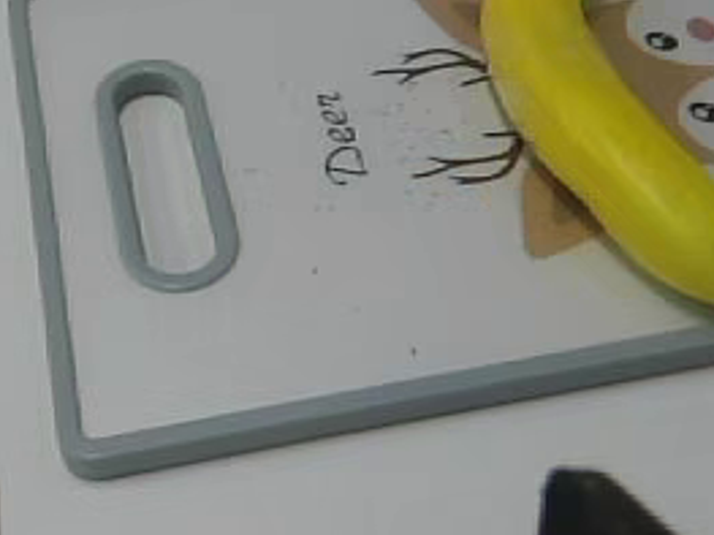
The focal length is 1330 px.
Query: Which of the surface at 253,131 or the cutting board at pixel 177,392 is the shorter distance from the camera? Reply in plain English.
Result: Looks like the cutting board at pixel 177,392.
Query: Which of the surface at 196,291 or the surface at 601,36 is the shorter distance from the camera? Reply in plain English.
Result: Looks like the surface at 196,291.
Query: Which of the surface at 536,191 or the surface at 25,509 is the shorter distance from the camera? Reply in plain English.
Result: Looks like the surface at 25,509.
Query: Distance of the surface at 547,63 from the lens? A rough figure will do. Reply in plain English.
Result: 46 cm from the camera.
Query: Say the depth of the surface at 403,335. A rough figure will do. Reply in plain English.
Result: 42 cm, roughly.
